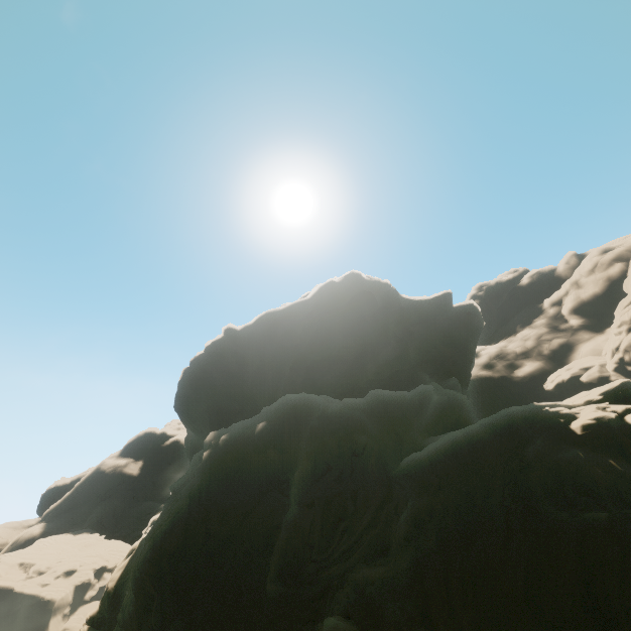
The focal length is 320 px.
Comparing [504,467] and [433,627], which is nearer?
[433,627]

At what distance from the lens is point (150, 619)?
17882mm

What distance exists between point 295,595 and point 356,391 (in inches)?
895

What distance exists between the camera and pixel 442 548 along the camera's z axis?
16164mm

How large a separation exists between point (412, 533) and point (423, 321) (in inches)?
1384

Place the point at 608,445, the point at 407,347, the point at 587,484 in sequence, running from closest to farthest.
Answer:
the point at 587,484, the point at 608,445, the point at 407,347

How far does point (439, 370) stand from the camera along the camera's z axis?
47.3 m

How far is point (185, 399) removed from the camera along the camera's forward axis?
48772 mm

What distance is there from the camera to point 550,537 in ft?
50.1

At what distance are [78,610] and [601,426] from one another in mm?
83943

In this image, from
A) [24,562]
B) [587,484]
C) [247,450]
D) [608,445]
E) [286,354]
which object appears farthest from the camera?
[24,562]

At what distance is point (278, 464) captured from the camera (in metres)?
21.4

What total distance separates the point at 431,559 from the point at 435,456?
505 cm

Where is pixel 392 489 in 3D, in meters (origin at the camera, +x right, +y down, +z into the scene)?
(5.01, 11.44, 20.91)

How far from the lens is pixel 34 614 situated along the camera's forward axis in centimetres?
5308

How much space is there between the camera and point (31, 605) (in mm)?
54052

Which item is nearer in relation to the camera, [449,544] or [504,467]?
[449,544]

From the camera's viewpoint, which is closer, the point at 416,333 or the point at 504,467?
the point at 504,467

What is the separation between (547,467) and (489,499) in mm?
3401

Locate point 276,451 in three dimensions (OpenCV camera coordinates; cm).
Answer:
(-259, 906, 2121)

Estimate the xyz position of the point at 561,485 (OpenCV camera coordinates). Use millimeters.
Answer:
(11544, 8033, 15075)

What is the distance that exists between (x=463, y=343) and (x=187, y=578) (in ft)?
149

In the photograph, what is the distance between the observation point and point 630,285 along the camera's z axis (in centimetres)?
5983
